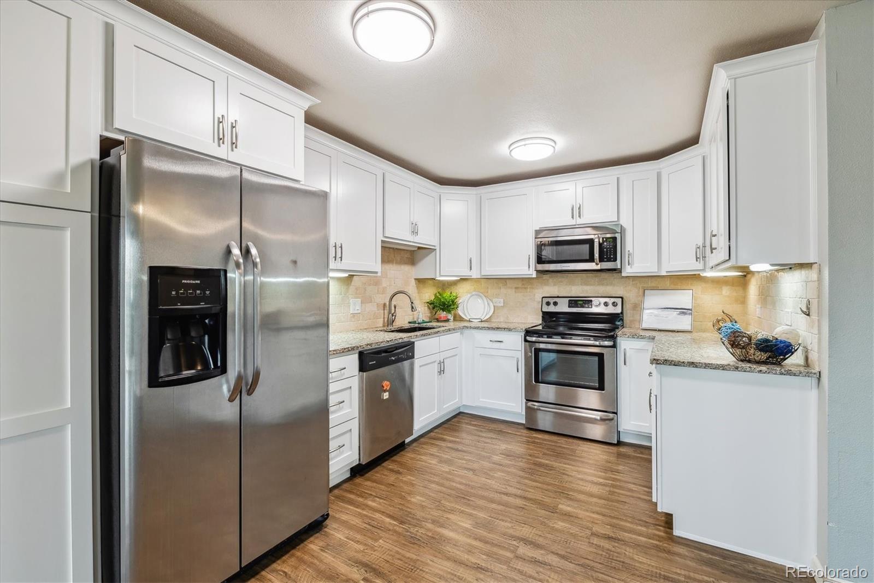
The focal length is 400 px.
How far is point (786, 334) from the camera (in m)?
1.909
